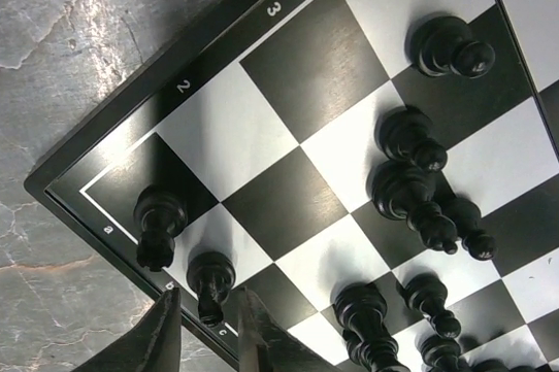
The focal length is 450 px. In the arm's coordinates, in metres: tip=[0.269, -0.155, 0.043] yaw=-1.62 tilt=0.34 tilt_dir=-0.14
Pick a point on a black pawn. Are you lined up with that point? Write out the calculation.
Black pawn: pixel (446, 52)
Going straight down, the gripper lands at: (209, 299)
Error right in the picture ≈ 0.063 m
Error up in the picture ≈ 0.076 m
Picture right, in the arm's axes = (cos(yaw), sin(yaw)) = (cos(-1.62), sin(-1.62)) = (-0.049, -0.999)
Picture up, in the arm's axes = (-sin(yaw), cos(yaw)) = (0.999, -0.049)
Move = error right × picture right + error up × picture up = 0.063 × (-0.049, -0.999) + 0.076 × (0.999, -0.049) = (0.073, -0.067) m
Goal = tip + move = (0.269, -0.155) + (0.073, -0.067) = (0.342, -0.222) m
Distance to move = √(0.073² + (-0.067)²) = 0.099 m
Lined up (within 0.02 m)? 0.099 ≥ 0.02, so no
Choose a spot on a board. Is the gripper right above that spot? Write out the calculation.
Board: pixel (235, 125)
Going straight down, the gripper lands at: (209, 299)
Error right in the picture ≈ 0.008 m
Error up in the picture ≈ 0.054 m
Picture right, in the arm's axes = (cos(yaw), sin(yaw)) = (cos(-1.62), sin(-1.62)) = (-0.049, -0.999)
Picture up, in the arm's axes = (-sin(yaw), cos(yaw)) = (0.999, -0.049)
Move = error right × picture right + error up × picture up = 0.008 × (-0.049, -0.999) + 0.054 × (0.999, -0.049) = (0.054, -0.011) m
Goal = tip + move = (0.269, -0.155) + (0.054, -0.011) = (0.323, -0.166) m
Distance to move = √(0.054² + (-0.011)²) = 0.055 m
Lined up (within 0.02 m)? 0.055 ≥ 0.02, so no
